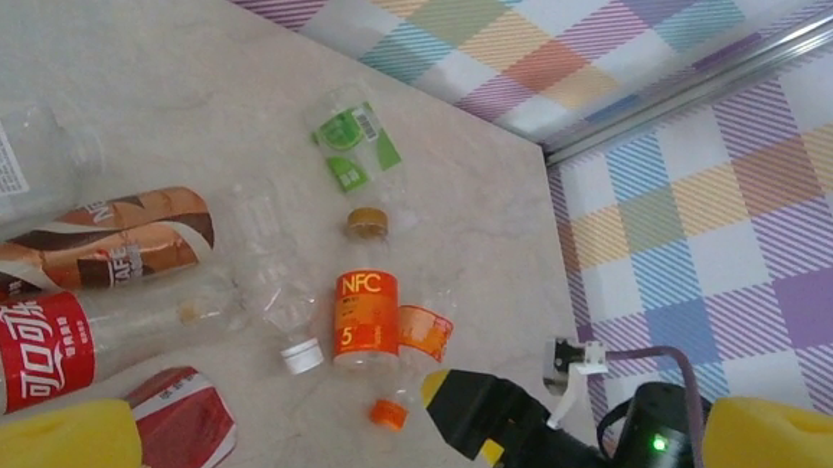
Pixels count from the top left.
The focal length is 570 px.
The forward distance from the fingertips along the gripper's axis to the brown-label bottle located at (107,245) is 9.9 inches.
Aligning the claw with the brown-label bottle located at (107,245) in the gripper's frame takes 7.9 inches to the left and 4.2 inches down.
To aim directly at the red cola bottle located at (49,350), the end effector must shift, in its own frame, down.
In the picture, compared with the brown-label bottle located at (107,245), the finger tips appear lower.
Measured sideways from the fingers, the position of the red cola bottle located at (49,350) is 8.2 inches to the left.
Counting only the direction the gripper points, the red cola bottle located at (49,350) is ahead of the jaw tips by 7.2 inches.
